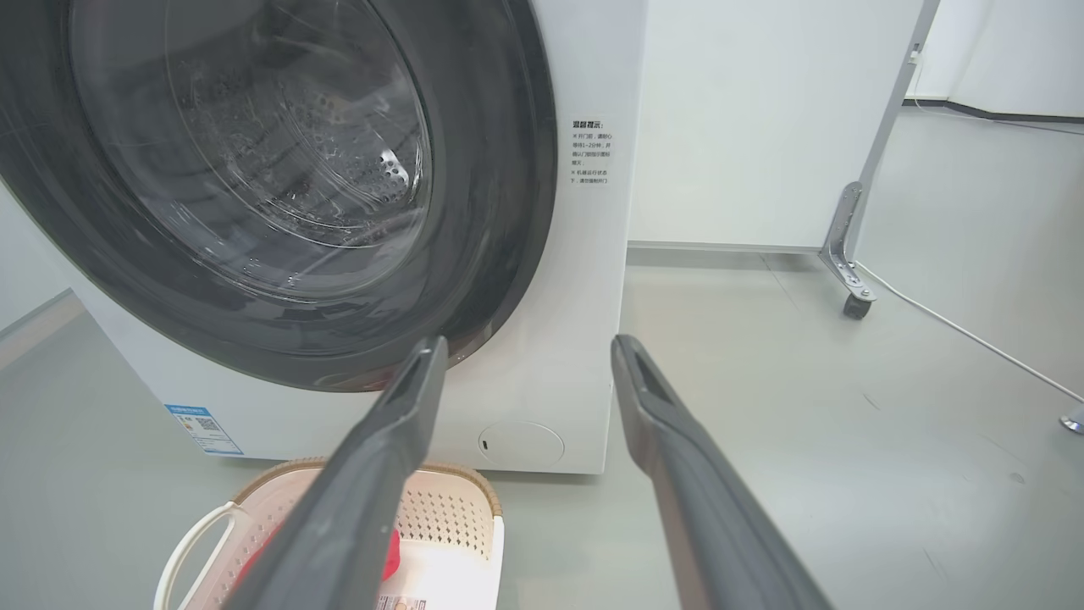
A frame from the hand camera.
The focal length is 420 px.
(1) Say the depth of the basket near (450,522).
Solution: 50.0 centimeters, roughly.
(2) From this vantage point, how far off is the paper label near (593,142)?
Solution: Approximately 32.3 centimeters.
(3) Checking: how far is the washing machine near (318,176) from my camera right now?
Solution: I'd say 39.4 centimeters.
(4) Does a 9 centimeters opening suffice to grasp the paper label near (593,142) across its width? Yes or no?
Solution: yes
